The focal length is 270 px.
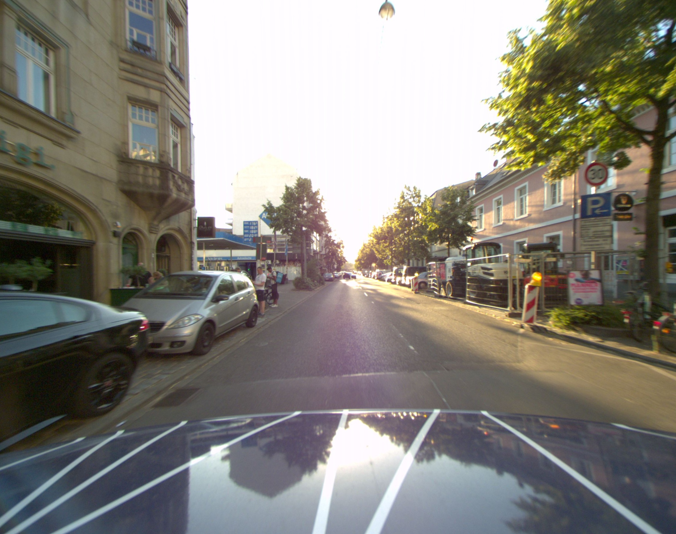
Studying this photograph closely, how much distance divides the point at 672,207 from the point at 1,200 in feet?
76.6

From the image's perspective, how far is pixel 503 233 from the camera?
20.9m

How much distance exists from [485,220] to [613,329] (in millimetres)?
20247

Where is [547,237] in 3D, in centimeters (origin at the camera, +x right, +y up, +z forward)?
(1295, 180, 1622)

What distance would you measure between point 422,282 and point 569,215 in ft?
33.3

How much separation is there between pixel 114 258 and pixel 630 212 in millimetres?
19909

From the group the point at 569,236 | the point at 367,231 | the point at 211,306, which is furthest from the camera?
the point at 367,231

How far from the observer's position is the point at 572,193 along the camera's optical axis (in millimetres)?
14481

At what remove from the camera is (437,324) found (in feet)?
26.5

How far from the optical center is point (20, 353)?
2.94 metres

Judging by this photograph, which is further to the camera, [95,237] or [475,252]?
[475,252]

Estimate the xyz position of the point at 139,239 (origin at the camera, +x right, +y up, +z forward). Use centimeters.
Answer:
(-700, 97, 982)

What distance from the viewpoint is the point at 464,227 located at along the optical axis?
691 inches

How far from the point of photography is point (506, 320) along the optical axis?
8526mm

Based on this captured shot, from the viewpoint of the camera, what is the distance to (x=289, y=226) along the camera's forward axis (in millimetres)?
20599

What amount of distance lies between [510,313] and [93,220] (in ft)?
42.2

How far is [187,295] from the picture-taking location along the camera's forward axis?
670cm

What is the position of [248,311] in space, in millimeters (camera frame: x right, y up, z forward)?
(-2364, -1195, 7256)

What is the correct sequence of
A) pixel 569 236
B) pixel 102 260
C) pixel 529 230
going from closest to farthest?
1. pixel 102 260
2. pixel 569 236
3. pixel 529 230

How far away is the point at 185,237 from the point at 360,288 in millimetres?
14465

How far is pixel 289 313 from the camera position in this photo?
37.3 ft

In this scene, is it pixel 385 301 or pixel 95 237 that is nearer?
pixel 95 237

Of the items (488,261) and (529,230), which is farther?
(529,230)
